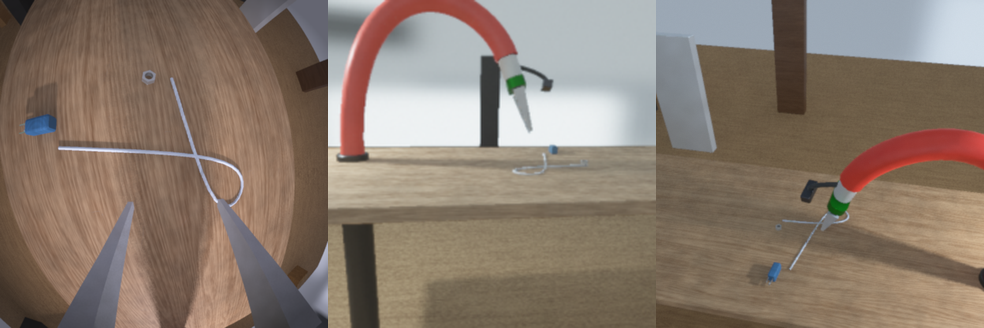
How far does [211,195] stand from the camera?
0.230 m

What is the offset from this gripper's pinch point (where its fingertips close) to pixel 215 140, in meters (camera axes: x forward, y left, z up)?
(0.103, -0.072, 0.073)

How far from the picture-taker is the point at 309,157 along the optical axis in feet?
4.056

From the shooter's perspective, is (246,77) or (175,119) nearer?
(175,119)

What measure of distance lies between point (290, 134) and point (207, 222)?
301 mm

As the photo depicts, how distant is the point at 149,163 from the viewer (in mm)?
210

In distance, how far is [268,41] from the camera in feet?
3.461

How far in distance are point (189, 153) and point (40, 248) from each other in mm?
326

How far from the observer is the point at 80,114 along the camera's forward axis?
0.187 m

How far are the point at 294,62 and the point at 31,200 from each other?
2.784 m

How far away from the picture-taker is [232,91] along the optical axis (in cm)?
23.3

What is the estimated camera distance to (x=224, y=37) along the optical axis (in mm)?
227

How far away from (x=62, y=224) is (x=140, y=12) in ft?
1.406

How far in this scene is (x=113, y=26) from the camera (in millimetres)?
182

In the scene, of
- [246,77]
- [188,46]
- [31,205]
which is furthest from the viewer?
[246,77]

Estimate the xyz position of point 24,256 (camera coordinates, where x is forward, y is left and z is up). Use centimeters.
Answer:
(67.8, 119.6, -79.0)

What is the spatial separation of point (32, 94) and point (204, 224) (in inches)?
14.85

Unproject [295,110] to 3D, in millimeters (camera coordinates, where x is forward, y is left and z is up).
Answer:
(1139, -1497, 603)

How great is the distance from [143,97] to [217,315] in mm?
624

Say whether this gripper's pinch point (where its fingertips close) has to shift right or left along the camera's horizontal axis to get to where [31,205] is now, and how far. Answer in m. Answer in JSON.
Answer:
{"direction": "left", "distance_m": 0.236}

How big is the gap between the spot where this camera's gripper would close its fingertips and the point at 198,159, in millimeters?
111

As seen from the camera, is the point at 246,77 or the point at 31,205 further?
the point at 246,77

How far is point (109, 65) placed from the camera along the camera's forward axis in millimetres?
189

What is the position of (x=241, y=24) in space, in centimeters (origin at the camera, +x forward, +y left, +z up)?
(23.6, -21.0, 38.0)

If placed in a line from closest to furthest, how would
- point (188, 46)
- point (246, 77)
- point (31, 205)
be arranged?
point (31, 205), point (188, 46), point (246, 77)

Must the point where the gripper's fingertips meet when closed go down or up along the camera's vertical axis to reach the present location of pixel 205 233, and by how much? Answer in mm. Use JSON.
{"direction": "down", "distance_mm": 87}
